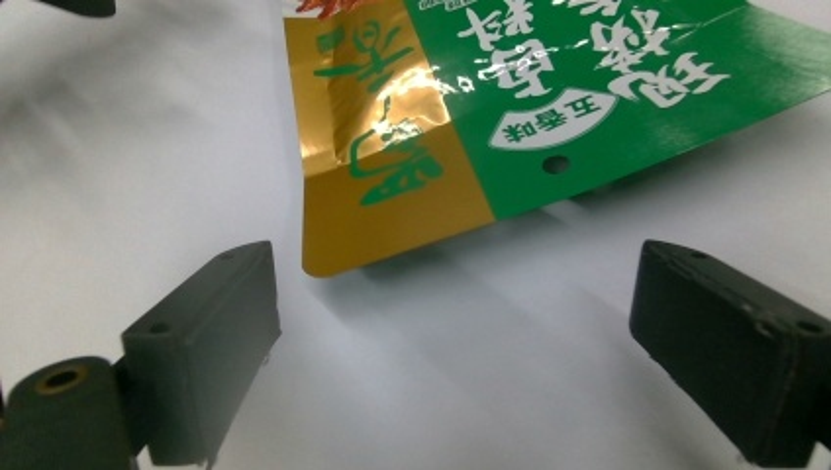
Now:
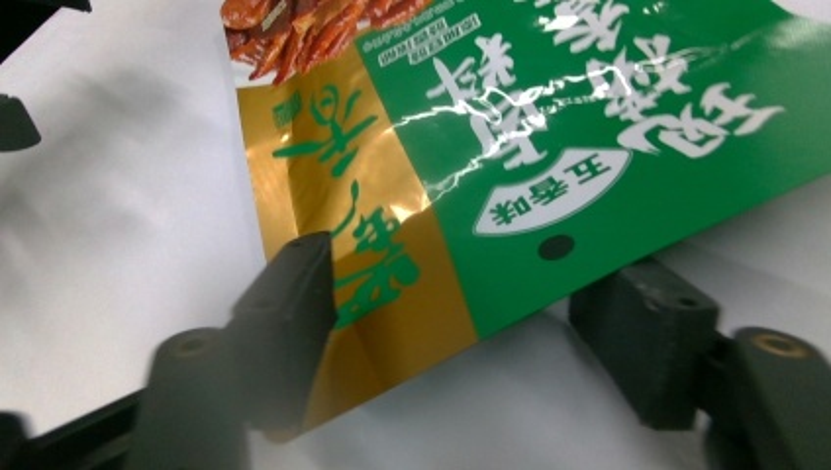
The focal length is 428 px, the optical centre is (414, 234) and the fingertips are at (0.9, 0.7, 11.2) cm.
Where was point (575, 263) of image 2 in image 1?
[571, 177]
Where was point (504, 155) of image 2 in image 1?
[516, 87]
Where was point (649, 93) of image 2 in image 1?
[637, 52]
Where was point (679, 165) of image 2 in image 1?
[650, 112]
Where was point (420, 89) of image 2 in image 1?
[452, 30]
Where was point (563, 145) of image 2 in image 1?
[565, 85]
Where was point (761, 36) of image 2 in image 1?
[726, 20]
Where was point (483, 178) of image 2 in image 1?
[498, 103]
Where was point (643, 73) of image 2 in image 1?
[635, 36]
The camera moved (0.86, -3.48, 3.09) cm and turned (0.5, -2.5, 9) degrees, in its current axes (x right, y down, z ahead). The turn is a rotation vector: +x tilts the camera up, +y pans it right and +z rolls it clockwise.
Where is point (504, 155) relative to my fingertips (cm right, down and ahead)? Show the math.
Same point in image 1: (516, 87)
Lens distortion: small
With the camera's turn undone = (516, 87) rotated by (-0.5, 2.5, -9) degrees = (511, 74)
Parallax in y = 74 - 155 = -81 px
Pixels from centre = 74 - 234 = -160 px
Depth = (focal length * move down - pixels from centre * move ahead) / parallax = (428 * (-3.48) - (-160) * 3.09) / (-81) = (-1489.44 - (-494.4)) / (-81) = -995.04 / (-81) = 12.3 cm
Right of the camera = (x - centre x) * depth / focal length = (504 - 414) * 12.3 / 428 = 2.6 cm
Down from the camera = (y - centre y) * depth / focal length = (155 - 234) * 12.3 / 428 = -2.3 cm
Offset = (right, down, depth) - fingertips = (2.6, -2.3, 12.3) - (0.9, 0.7, 11.2) = (1.7, -3.0, 1.1) cm
Is that point where the fingertips would close? no
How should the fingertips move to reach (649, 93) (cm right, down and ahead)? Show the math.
Same point in image 1: (637, 52)
Lens distortion: small
With the camera's turn undone = (637, 52) rotated by (-0.5, 2.5, -9) degrees = (628, 18)
Parallax in y = 18 - 93 = -75 px
Pixels from centre = 18 - 234 = -216 px
Depth = (focal length * move down - pixels from centre * move ahead) / parallax = (428 * (-3.48) - (-216) * 3.09) / (-75) = (-1489.44 - (-667.44)) / (-75) = -822 / (-75) = 11.0 cm
Right of the camera = (x - centre x) * depth / focal length = (649 - 414) * 11.0 / 428 = 6.0 cm
Down from the camera = (y - centre y) * depth / focal length = (93 - 234) * 11.0 / 428 = -3.6 cm
Offset = (right, down, depth) - fingertips = (6.0, -3.6, 11.0) - (0.9, 0.7, 11.2) = (5.1, -4.3, -0.2) cm
Is that point where the fingertips would close? no
